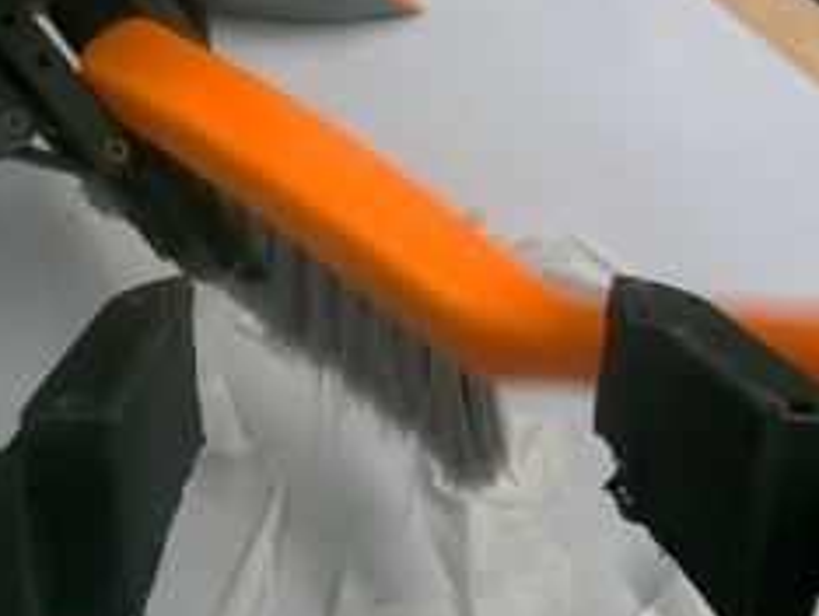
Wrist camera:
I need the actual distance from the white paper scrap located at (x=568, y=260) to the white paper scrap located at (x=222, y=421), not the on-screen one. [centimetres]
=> 15.5 cm
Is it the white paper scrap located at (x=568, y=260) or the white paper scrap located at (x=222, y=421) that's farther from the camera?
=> the white paper scrap located at (x=568, y=260)
